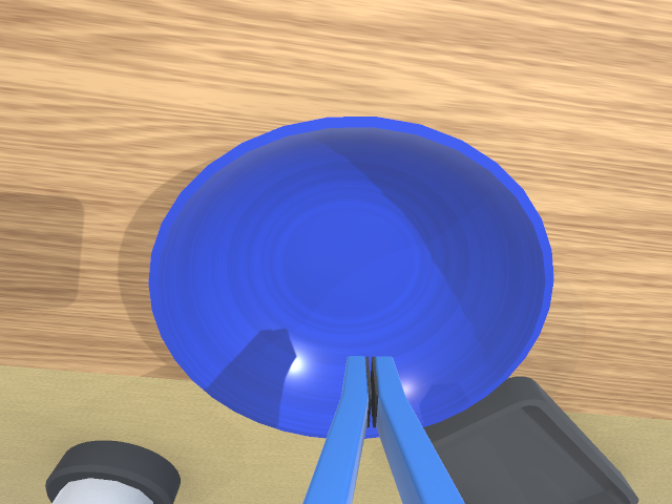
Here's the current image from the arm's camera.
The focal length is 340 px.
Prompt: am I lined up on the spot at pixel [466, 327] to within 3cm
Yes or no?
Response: no

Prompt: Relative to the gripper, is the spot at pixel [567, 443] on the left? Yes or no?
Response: no

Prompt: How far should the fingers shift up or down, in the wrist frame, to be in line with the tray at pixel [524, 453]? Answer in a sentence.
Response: To line the gripper up with the tray at pixel [524, 453] in its own frame, it must move 15.3cm down.

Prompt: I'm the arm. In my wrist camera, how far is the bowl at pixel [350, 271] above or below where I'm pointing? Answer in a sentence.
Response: The gripper's vertical error to the bowl at pixel [350, 271], expressed in its own frame, is 0.5cm up.

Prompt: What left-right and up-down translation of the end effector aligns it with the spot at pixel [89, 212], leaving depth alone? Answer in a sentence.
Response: For the TCP to aim directly at the spot at pixel [89, 212], the required in-plane correction is 12.8cm to the left and 3.5cm up.

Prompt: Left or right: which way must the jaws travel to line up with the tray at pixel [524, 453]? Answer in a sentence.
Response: To bring the tool in line with the tray at pixel [524, 453], nudge it right.

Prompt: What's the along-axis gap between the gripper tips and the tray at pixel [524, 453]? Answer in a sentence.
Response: The along-axis distance from the fingertips to the tray at pixel [524, 453] works out to 6.4cm.

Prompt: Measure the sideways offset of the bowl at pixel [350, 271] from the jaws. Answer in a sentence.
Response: With respect to the gripper tips, the lateral displacement of the bowl at pixel [350, 271] is 0.6cm to the left.

